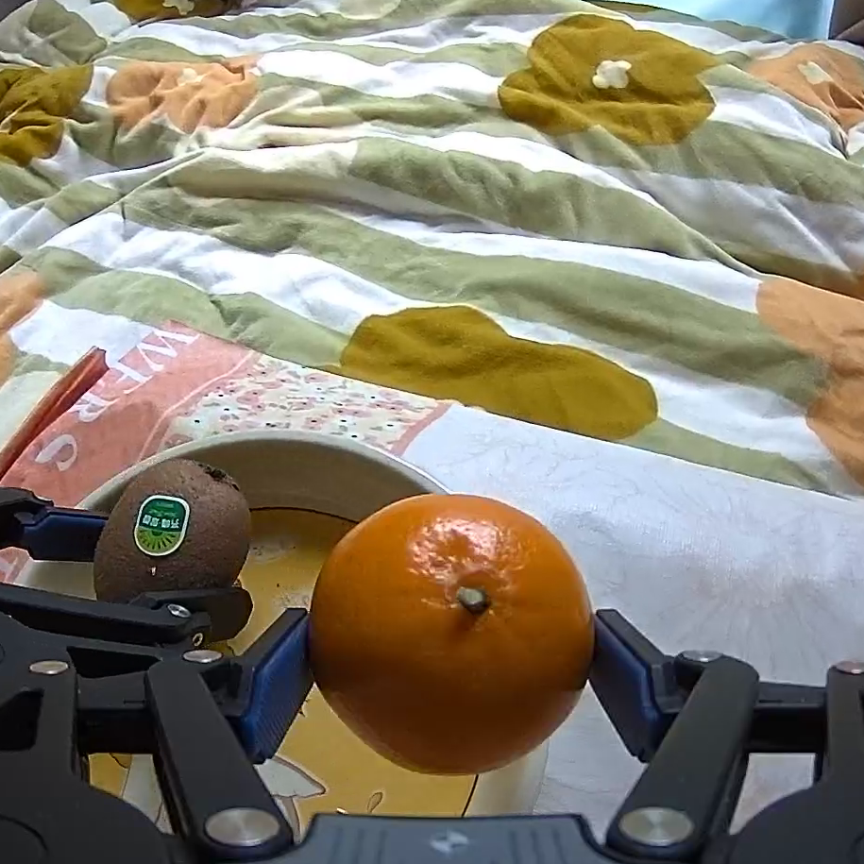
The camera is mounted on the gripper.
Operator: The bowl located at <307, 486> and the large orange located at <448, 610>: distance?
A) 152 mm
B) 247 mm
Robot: A)
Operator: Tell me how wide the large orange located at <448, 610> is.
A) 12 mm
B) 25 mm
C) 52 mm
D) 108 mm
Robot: C)
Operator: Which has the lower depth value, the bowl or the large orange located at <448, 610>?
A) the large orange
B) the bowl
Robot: A)
